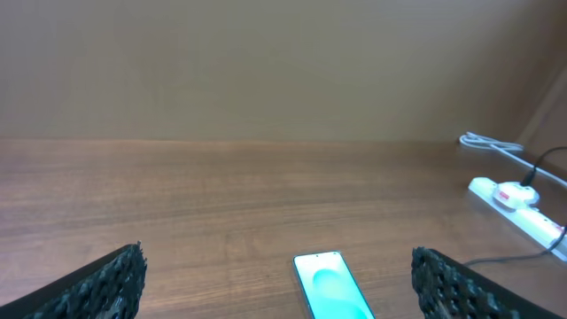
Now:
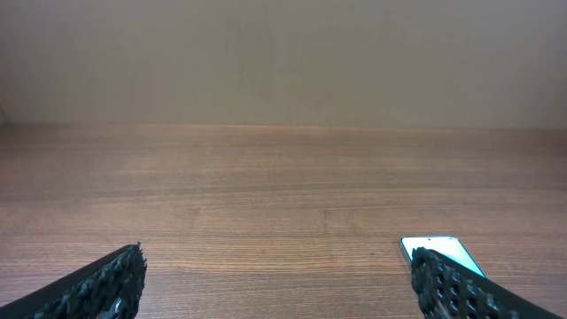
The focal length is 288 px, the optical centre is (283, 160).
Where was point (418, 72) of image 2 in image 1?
[317, 92]
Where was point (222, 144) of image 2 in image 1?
[121, 165]
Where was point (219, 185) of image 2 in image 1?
[115, 215]
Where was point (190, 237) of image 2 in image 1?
hidden
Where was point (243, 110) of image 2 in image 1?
[145, 125]
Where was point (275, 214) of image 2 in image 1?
[176, 244]
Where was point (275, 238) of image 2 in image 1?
[175, 271]
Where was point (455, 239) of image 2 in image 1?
[338, 253]
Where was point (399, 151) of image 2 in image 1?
[299, 167]
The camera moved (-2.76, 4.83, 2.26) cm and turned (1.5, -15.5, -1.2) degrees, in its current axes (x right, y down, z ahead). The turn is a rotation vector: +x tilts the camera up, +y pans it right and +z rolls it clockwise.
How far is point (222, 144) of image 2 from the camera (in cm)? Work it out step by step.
Same point in image 1: (121, 165)
Lens distortion: small
Corrected for the turn = (121, 165) rotated by (-1.5, 15.5, 1.2) degrees = (212, 169)
Parallax in y = 169 − 144 = 25 px
Pixels from centre = 169 − 160 = 9 px
Depth = (focal length × move down − pixels from centre × move ahead) ÷ parallax = (288 × 4.83 − 9 × 2.26) ÷ 25 = (1391.04 − 20.34) ÷ 25 = 1370.7 ÷ 25 = 54.8 cm
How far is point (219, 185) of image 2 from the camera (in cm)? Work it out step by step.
Same point in image 1: (115, 215)
Lens distortion: small
Corrected for the turn = (115, 215) rotated by (-1.5, 15.5, 1.2) degrees = (206, 214)
Parallax in y = 214 − 185 = 29 px
Pixels from centre = 214 − 160 = 54 px
Depth = (focal length × move down − pixels from centre × move ahead) ÷ parallax = (288 × 4.83 − 54 × 2.26) ÷ 29 = (1391.04 − 122.04) ÷ 29 = 1269 ÷ 29 = 43.8 cm
